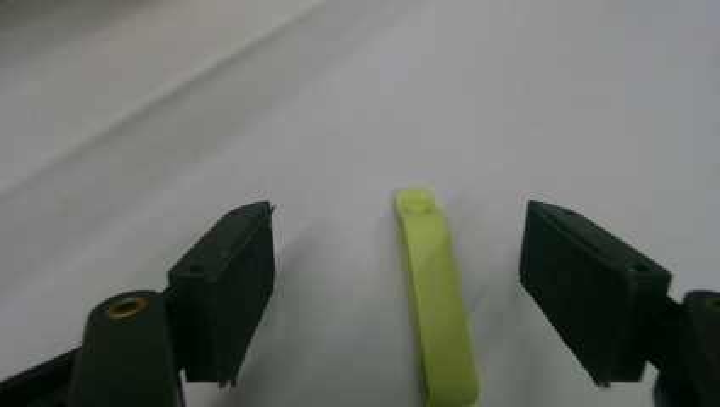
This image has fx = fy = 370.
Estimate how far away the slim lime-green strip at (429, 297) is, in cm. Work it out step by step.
Actual size ~ 1.4 cm
Endpoints: (410, 301), (460, 293)
Apparent size = sqrt((460 - 410)**2 + (301 - 293)**2) = 51 px
Distance = focal length * actual size / apparent size = 370 * 1.4 / 51 = 10.2 cm
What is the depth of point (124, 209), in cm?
12.0
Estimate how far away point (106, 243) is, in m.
0.115
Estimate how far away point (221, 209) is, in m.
0.122
